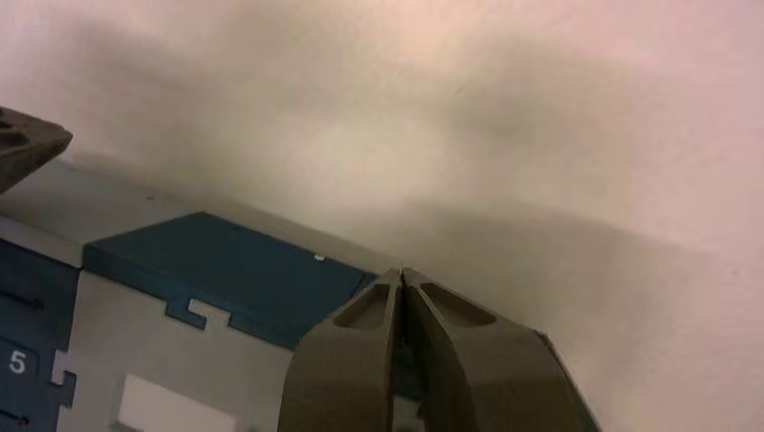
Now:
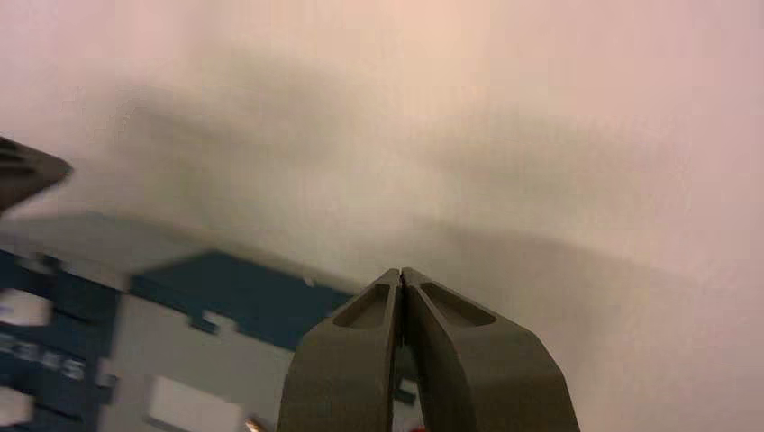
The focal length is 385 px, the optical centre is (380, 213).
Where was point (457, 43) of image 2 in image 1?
[453, 170]
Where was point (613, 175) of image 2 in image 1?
[616, 315]
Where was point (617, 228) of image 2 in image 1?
[617, 368]
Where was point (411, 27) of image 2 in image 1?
[403, 150]
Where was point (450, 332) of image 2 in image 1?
on the gripper
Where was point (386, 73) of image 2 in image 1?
[376, 197]
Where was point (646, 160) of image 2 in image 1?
[651, 303]
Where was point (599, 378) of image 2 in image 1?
out of view
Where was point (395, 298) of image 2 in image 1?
on the gripper
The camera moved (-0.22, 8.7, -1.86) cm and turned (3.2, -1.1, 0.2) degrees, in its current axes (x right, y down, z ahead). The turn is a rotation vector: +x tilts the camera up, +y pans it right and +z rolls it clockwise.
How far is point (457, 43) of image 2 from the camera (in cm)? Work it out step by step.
In image 1: (453, 170)
Lens distortion: small
With the camera's turn undone = (453, 170) rotated by (-3.2, 1.1, -0.2) degrees = (460, 191)
Shift in y = 191 - 43 = 148 px
Pixels from centre = 191 - 213 = -22 px
Depth = (focal length × move down - pixels from centre × move ahead) / shift = (385 × 8.7 - (-22) × (-1.86)) / 148 = (3349.5 - 40.92) / 148 = 3308.58 / 148 = 22.4 cm
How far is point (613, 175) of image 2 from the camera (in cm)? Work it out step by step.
In image 1: (616, 315)
Lens distortion: small
With the camera's turn undone = (616, 315) rotated by (-3.2, 1.1, -0.2) degrees = (631, 339)
Shift in y = 339 - 175 = 164 px
Pixels from centre = 339 - 213 = 126 px
Depth = (focal length × move down - pixels from centre × move ahead) / shift = (385 × 8.7 - 126 × (-1.86)) / 164 = (3349.5 - (-234.36)) / 164 = 3583.86 / 164 = 21.9 cm
